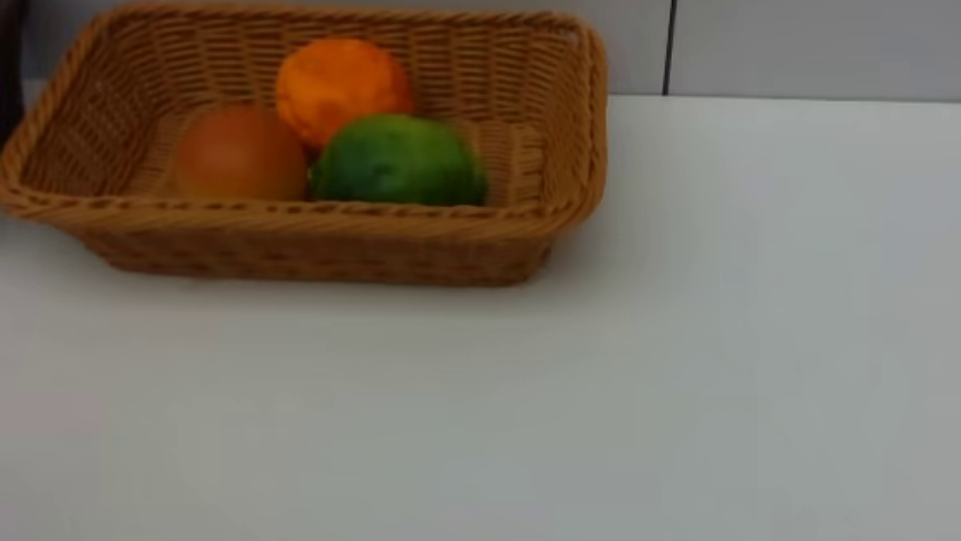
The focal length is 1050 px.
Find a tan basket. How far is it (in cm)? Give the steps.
Pixel: (312, 236)
Edge pixels: (13, 134), (607, 152)
Size in pixels = √((607 - 13)² + (152 - 134)²) = 594 px
Actual size ≈ 29.4 cm
Distance = focal length × actual size / size in pixels = 1050 × 29.4 / 594 = 52.0 cm
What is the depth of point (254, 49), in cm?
62.3
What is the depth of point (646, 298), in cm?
55.2
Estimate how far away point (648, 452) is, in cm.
48.3
